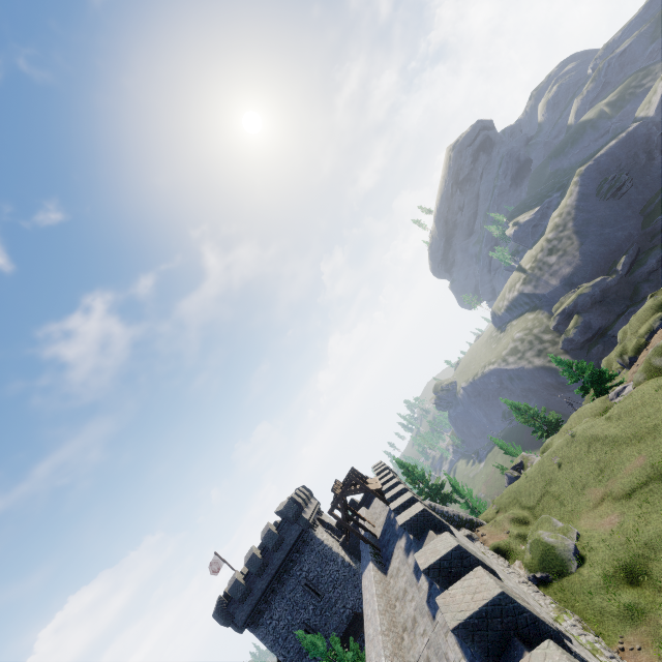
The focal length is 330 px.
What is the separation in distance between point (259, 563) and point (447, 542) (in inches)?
1094

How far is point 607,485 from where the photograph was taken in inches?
999

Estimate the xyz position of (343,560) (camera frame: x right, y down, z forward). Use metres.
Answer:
(1.23, 21.79, 31.48)

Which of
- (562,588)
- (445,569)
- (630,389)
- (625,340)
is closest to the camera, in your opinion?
(445,569)

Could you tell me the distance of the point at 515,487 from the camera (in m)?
36.7

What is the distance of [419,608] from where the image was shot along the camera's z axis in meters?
12.9

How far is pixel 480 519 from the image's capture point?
115 feet

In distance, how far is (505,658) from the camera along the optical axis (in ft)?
20.8

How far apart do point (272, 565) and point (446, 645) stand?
2623cm

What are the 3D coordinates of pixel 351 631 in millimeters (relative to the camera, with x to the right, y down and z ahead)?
(1798, 26780, 29500)

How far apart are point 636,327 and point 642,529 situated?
3851cm

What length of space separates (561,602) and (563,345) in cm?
7041

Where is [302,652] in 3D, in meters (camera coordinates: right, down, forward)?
(-2.54, 28.64, 29.52)

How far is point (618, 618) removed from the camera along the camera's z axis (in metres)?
17.3

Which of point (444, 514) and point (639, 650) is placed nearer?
point (639, 650)

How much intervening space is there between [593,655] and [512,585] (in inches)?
182

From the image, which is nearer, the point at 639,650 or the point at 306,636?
the point at 639,650

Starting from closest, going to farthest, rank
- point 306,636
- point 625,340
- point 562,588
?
point 562,588
point 306,636
point 625,340

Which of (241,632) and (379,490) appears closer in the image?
(379,490)

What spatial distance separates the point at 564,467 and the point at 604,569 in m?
13.2

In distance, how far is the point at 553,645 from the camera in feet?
16.4

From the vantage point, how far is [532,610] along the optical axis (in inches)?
265

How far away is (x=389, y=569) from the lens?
18797 mm
